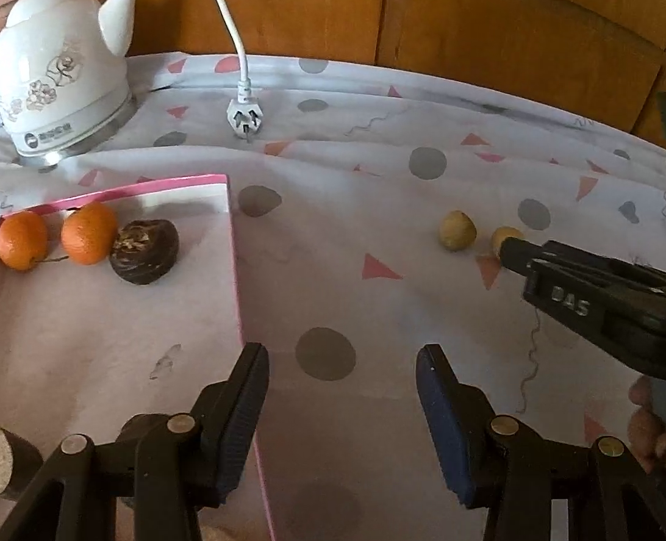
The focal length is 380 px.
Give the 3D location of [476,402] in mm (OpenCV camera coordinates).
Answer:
(37, 34, 88)

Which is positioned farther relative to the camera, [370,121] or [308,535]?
[370,121]

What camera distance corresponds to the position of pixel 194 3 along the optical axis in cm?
32.3

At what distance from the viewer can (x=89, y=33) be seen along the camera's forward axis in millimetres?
232

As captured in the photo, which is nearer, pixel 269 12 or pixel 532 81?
pixel 269 12

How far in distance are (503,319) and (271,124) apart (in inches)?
10.15

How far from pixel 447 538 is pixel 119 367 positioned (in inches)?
7.01

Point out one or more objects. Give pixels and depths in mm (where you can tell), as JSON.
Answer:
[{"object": "pink-rimmed tray", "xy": [227, 267], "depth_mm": 211}, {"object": "cut brown fruit", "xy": [2, 458]}, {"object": "white floral kettle", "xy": [55, 77], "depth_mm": 226}, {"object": "dark brown fruit", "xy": [144, 250], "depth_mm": 188}]

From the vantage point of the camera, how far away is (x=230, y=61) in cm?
34.6

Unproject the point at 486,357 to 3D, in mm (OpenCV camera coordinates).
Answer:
(86, 49, 193)

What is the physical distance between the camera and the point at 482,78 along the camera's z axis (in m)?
0.38

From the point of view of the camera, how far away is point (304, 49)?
1.215 feet

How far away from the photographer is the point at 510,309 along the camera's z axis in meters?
0.22

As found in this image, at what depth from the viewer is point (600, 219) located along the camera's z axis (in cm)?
28.2

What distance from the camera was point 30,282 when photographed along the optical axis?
0.627 ft

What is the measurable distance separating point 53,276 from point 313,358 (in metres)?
0.18

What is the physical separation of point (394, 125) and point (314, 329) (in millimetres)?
226

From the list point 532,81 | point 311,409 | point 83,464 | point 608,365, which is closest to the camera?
point 83,464
